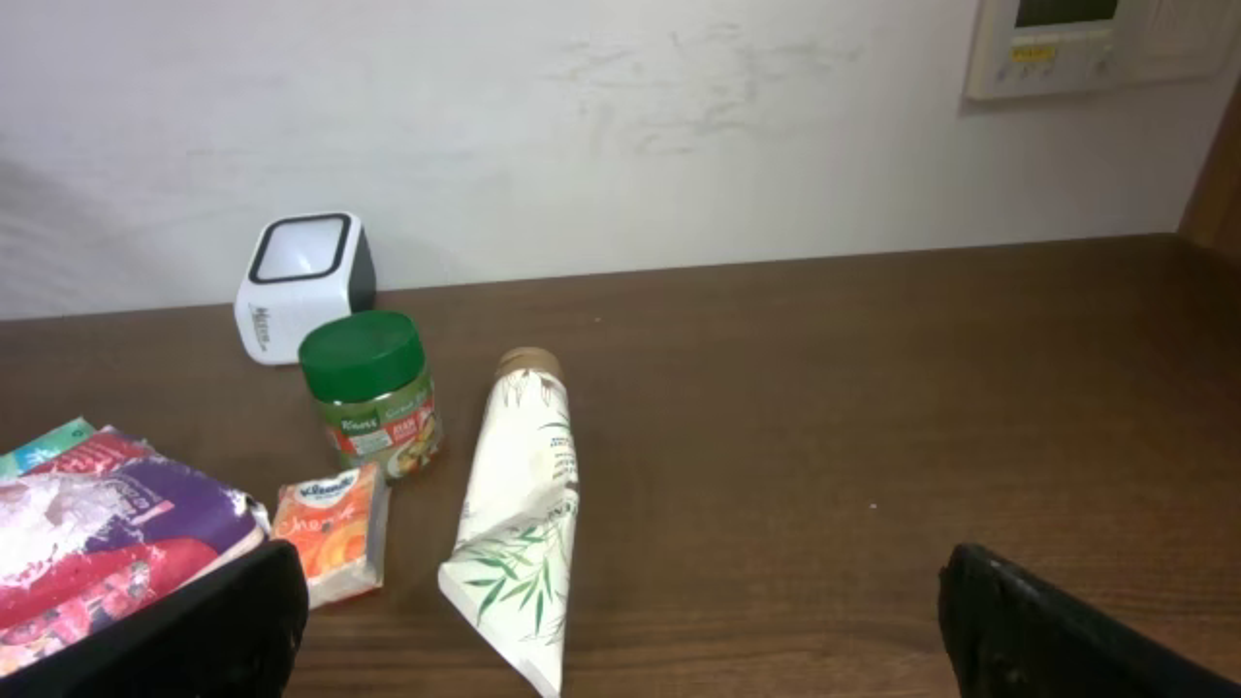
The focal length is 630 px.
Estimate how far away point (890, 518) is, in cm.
32.5
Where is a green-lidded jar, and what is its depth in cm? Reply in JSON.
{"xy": [363, 357], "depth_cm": 34.0}
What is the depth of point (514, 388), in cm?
36.7
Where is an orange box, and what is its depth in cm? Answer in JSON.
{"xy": [334, 510], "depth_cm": 32.1}
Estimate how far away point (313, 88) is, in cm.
54.2
